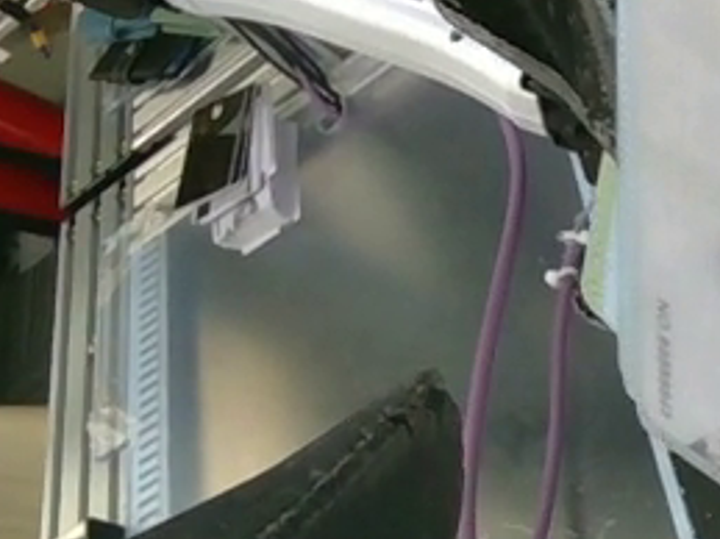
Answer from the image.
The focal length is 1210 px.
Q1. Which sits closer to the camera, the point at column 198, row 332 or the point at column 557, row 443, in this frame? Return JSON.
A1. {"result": "point at column 557, row 443"}

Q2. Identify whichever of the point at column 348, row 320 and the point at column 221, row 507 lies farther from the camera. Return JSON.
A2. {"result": "point at column 348, row 320"}

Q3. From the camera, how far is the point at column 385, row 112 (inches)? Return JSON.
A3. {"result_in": 32.6}

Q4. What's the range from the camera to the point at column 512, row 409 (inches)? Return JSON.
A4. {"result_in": 25.0}

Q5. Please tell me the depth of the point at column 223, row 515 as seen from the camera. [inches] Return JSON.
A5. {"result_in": 4.1}

